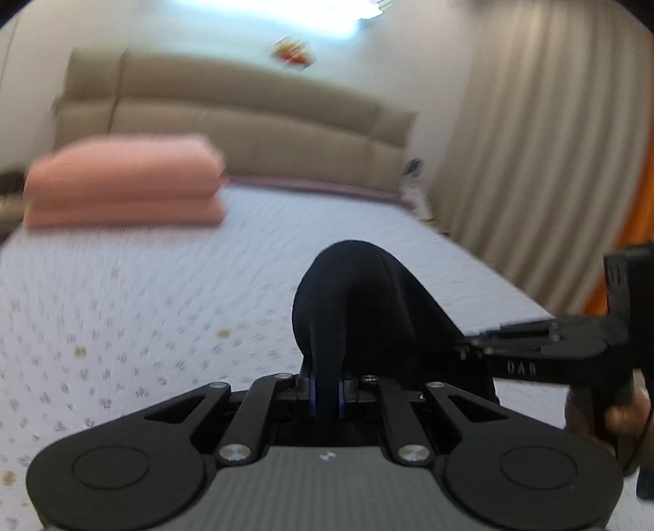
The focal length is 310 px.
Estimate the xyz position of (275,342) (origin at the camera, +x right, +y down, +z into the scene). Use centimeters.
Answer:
(-7.8, 7.5, 44.9)

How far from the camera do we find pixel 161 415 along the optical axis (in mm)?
74

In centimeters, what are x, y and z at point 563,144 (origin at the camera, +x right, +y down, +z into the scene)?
(127.0, -79.8, 113.6)

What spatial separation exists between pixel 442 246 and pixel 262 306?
92.6cm

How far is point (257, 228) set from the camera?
32.54 inches

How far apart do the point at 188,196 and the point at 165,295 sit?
0.374 meters

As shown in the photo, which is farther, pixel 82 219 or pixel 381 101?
pixel 381 101

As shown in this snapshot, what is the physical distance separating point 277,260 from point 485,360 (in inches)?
21.89

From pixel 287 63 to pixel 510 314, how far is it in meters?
1.464

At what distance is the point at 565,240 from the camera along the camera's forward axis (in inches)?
48.46

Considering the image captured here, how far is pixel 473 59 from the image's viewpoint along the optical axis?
155.0cm

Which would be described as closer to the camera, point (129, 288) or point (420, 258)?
point (129, 288)

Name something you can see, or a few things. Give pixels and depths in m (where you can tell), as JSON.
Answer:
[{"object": "floral bedspread", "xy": [143, 310], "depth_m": 0.420}, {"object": "beige padded headboard", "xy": [245, 114], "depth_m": 1.144}, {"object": "folded pink blanket", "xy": [122, 188], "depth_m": 0.602}, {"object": "dark navy garment", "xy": [368, 310]}]

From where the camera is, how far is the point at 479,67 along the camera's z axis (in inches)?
58.49

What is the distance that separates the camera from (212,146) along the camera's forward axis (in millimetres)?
1122

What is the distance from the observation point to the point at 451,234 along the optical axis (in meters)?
1.940

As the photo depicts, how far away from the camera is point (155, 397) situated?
30.2cm

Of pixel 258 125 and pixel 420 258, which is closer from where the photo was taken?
pixel 420 258
